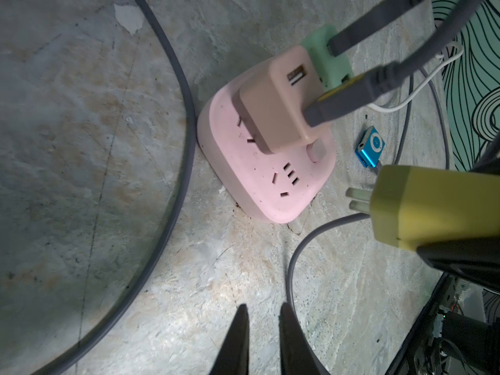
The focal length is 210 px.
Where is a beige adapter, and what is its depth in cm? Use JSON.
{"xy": [271, 98], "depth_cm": 10.0}
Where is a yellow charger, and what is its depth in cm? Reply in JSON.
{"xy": [427, 206], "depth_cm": 8.5}
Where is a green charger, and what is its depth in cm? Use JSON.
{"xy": [334, 68], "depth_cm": 11.1}
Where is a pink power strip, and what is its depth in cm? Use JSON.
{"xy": [273, 184], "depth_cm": 14.5}
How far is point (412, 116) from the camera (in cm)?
34.6
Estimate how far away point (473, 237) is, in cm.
7.9
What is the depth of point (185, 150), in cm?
14.3
